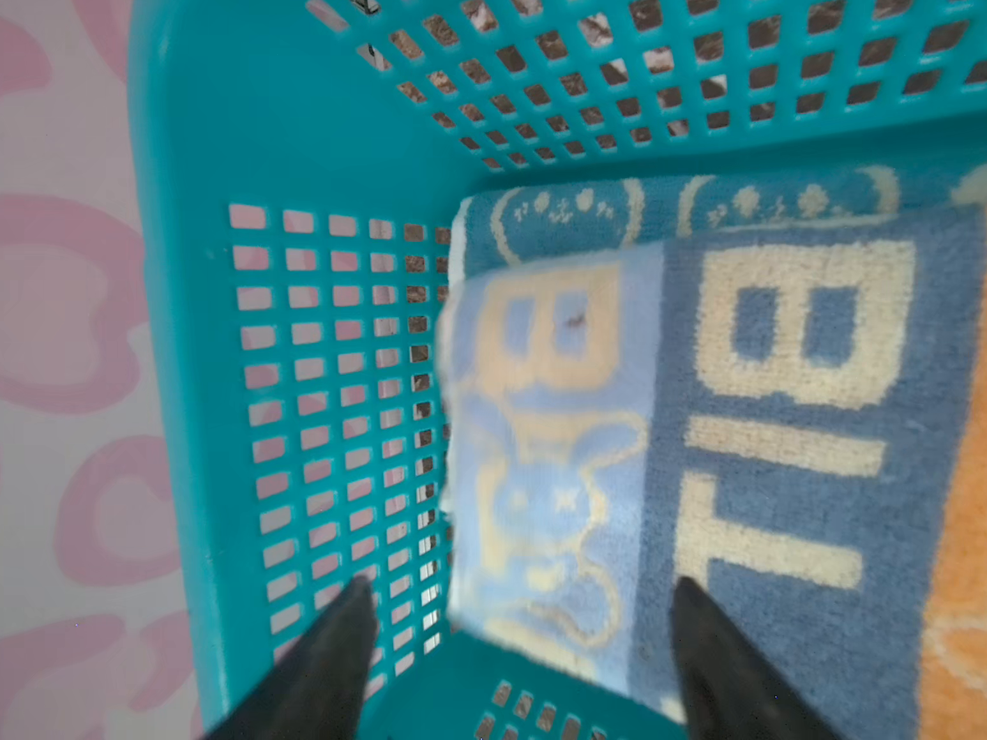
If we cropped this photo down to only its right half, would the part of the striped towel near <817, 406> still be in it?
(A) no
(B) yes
B
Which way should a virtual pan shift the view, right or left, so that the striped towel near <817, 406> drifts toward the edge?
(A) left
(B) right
A
